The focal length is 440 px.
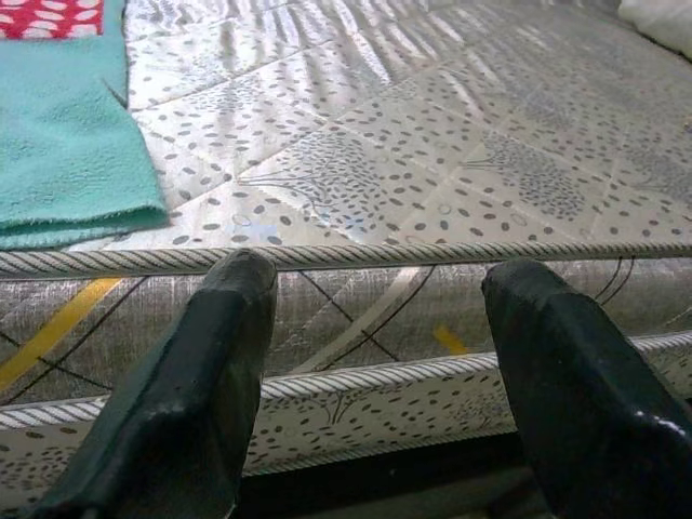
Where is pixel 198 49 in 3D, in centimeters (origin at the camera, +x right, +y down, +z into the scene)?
(-13.9, -18.9, 40.0)

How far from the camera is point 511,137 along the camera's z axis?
0.386m

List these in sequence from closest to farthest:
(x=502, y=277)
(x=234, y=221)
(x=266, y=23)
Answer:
(x=502, y=277) → (x=234, y=221) → (x=266, y=23)

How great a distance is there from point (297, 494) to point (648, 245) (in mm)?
325

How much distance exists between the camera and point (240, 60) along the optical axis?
400mm

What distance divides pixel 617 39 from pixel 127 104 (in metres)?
0.855

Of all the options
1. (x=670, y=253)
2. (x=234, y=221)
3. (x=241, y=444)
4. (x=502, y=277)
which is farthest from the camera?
(x=670, y=253)

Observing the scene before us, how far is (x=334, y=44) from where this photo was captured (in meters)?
0.468

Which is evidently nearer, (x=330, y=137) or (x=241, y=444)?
(x=241, y=444)

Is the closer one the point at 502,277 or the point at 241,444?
the point at 241,444

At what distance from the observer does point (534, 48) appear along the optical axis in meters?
0.617

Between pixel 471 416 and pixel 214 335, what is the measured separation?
340 millimetres

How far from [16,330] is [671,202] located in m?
0.453

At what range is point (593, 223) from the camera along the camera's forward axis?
31.2 centimetres

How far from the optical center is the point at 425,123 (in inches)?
14.62

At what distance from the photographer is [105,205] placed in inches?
8.76

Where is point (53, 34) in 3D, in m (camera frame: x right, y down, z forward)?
(-0.237, -0.176, 0.348)

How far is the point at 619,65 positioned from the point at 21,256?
2.534 feet

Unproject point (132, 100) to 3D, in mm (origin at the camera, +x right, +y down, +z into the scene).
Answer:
(-157, -111, 314)

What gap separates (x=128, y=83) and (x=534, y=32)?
61.9 centimetres

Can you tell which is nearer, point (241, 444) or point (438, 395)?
point (241, 444)

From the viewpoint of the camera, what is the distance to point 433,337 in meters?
0.261

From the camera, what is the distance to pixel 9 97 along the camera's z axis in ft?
0.851
